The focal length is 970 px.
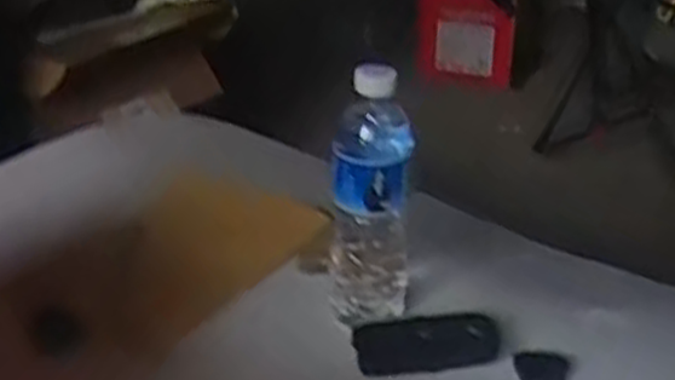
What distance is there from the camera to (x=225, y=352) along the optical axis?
28.65 inches

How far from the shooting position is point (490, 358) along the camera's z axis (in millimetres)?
765

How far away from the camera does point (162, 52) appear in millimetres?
1565

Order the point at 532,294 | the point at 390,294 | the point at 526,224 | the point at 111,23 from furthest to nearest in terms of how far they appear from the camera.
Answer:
the point at 526,224
the point at 111,23
the point at 532,294
the point at 390,294

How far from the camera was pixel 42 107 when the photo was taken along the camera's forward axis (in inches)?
57.53

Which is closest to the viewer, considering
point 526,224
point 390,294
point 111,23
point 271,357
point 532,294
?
point 271,357

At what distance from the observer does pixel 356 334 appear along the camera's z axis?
77.2 cm

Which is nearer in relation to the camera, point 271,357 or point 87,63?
point 271,357

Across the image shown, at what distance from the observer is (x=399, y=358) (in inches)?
29.98

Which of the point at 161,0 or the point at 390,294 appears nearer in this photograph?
the point at 390,294

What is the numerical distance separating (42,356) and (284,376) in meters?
0.214

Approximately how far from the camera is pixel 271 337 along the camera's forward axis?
0.737 m

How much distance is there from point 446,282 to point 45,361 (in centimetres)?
38.5

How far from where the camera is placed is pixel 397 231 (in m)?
0.774

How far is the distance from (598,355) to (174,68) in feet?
2.988

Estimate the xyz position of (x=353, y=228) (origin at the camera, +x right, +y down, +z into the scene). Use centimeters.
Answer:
(1.3, 3.0, 76.7)

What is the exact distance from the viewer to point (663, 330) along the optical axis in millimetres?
915

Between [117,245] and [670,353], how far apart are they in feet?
1.778

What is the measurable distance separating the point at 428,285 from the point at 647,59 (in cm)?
104.2

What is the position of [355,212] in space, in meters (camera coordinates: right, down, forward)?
(0.014, 0.018, 0.755)

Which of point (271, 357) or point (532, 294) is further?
point (532, 294)

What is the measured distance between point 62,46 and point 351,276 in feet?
2.809

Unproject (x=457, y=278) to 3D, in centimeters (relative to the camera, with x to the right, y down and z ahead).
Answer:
(11.9, 8.8, 95.0)
